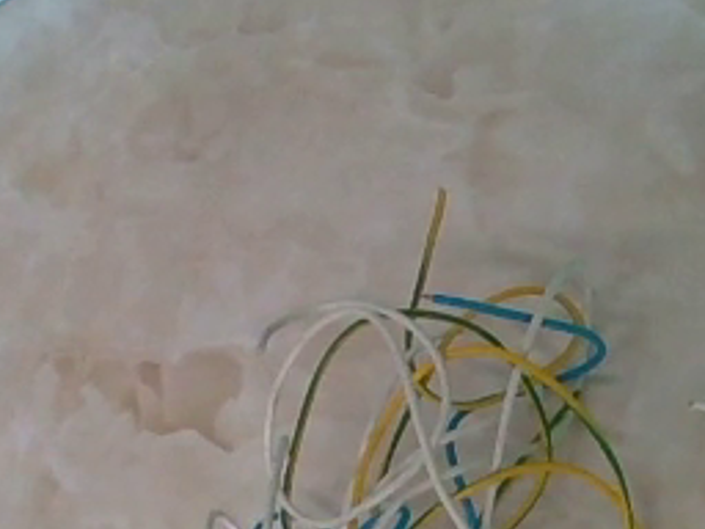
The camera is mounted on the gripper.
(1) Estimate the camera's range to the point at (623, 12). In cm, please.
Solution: 27.0 cm
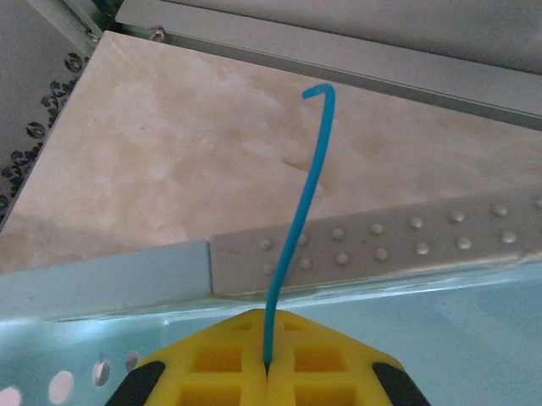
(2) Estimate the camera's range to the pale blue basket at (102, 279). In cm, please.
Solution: 6.5 cm
